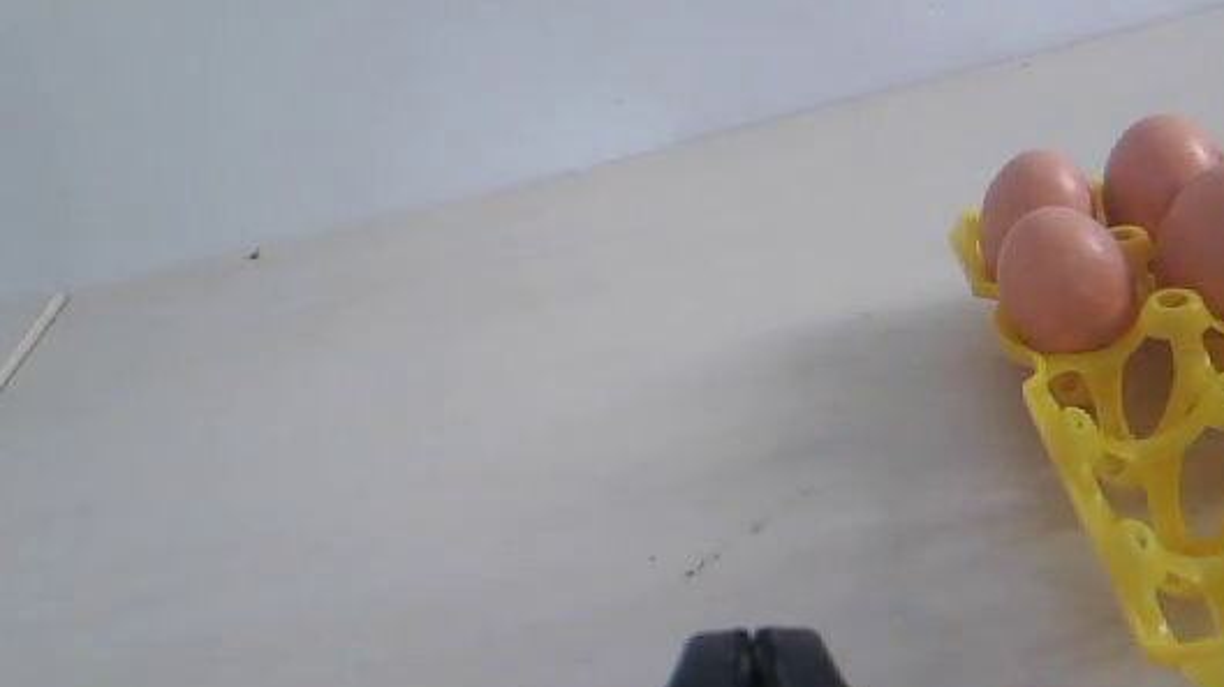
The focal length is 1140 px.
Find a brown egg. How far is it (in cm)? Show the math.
Position in the image: (1067, 283)
Edges: (1057, 209), (1075, 351)
Size in pixels = sqrt((1075 - 1057)**2 + (351 - 209)**2) = 143 px
Physical size ~ 4.5 cm
Distance from the camera = focal length * physical size / size in pixels = 1140 * 4.5 / 143 = 35.9 cm
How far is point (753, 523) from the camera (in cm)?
38.4
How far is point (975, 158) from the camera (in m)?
0.582
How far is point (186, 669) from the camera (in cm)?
38.5
